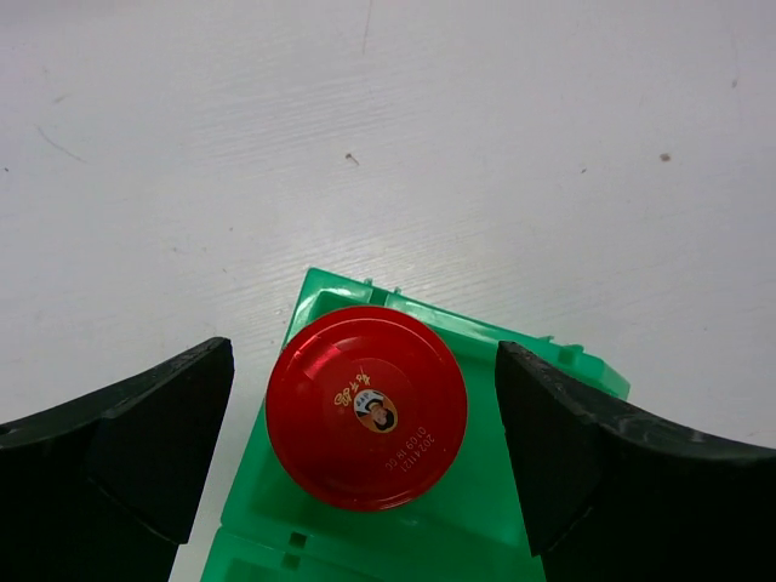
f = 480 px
### Set the gripper width for the red-capped jar: how wide is it? (Unit: inches) Return JSON.
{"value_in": 2.5}

